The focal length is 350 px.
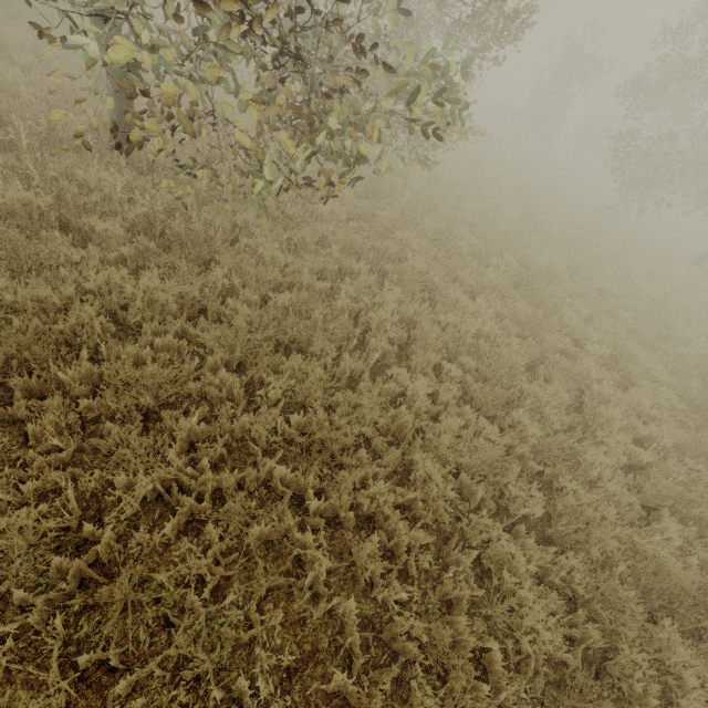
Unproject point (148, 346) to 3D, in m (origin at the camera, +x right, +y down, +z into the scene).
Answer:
(-2.31, -0.08, 3.99)

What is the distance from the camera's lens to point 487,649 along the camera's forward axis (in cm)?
325

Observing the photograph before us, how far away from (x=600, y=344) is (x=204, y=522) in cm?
835

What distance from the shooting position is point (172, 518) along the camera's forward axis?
3.03 m

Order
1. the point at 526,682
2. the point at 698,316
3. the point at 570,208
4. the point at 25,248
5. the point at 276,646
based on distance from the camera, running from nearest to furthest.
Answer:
1. the point at 276,646
2. the point at 526,682
3. the point at 25,248
4. the point at 698,316
5. the point at 570,208

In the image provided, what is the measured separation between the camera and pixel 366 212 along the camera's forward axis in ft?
27.6

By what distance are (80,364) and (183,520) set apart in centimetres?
215

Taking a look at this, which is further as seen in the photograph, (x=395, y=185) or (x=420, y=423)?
(x=395, y=185)

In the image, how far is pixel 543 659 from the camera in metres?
3.39

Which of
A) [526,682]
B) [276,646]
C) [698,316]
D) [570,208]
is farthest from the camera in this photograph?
[570,208]

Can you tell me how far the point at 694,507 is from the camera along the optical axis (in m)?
4.91

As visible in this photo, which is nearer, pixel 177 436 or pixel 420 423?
pixel 177 436

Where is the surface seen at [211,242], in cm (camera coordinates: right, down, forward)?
(-223, -174, 554)

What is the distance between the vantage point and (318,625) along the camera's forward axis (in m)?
3.03

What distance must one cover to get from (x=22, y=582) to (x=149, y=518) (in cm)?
87

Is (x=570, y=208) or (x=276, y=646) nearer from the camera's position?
(x=276, y=646)

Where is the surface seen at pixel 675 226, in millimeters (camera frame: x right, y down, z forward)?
(20312, -8076, 22375)

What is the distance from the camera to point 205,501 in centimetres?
313

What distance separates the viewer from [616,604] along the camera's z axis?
3541 millimetres

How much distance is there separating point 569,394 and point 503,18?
8.81 m

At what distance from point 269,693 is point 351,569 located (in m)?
1.08

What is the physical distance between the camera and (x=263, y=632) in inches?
110
